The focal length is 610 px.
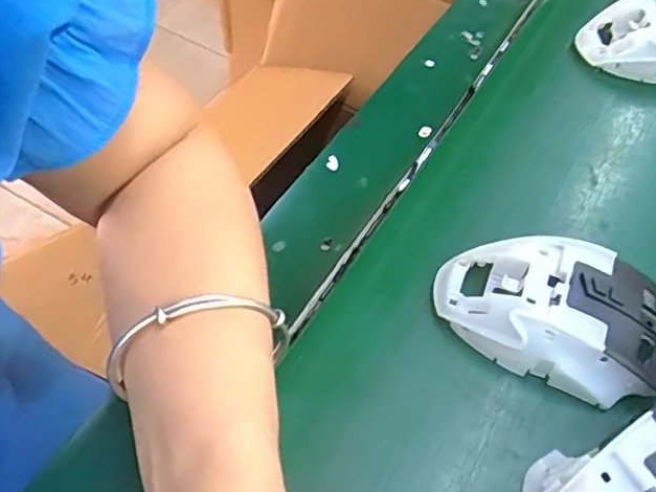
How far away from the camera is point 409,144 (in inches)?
14.37

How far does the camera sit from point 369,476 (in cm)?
25.9

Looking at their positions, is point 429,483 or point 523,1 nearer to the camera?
point 429,483

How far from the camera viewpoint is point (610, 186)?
0.353 m

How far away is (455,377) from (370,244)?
0.088 m

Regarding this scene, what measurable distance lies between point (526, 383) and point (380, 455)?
7.8cm

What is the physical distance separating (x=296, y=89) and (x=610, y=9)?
1.737 ft

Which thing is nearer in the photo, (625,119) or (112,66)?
(112,66)

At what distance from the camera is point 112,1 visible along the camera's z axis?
23.0 centimetres

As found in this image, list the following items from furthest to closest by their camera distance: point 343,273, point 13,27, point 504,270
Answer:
point 343,273
point 504,270
point 13,27

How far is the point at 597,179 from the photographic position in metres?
0.354

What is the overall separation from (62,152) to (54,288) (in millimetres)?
461

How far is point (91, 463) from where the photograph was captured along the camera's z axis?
0.815 feet

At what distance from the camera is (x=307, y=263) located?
1.032ft

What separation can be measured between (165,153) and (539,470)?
21.3 cm

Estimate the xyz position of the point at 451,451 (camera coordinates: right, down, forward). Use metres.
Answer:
(0.054, 0.089, 0.262)

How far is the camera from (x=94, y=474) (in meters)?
0.247

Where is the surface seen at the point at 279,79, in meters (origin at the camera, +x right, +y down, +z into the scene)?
(-0.070, -0.245, 0.902)

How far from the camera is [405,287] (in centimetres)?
31.5

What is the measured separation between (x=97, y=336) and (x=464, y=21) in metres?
0.481

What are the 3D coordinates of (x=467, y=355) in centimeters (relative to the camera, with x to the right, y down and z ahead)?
(6.7, 5.3, 29.2)

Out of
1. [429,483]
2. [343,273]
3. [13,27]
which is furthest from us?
[343,273]

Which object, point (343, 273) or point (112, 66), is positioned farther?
point (343, 273)
